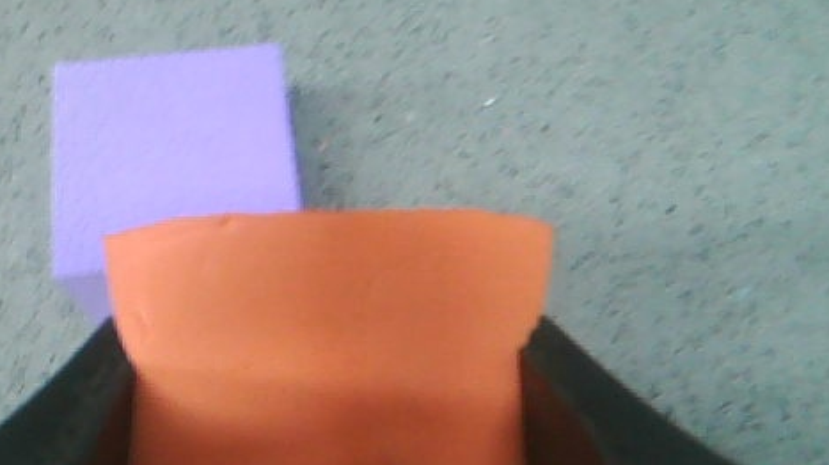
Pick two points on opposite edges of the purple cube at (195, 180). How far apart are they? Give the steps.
Actual size ≈ 6.0 cm
Opposite edges: (51, 194), (295, 172)
Size in pixels = √((295 - 51)² + (194 - 172)²) = 245 px
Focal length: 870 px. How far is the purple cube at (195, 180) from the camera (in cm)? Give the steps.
Depth = focal length · actual size / size in pixels = 870 · 6.0 / 245 = 21.3 cm
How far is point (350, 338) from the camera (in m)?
0.103
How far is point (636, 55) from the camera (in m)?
0.301
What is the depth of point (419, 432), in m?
0.102
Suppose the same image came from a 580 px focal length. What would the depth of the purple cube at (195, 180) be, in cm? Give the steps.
Depth = focal length · actual size / size in pixels = 580 · 6.0 / 245 = 14.2 cm
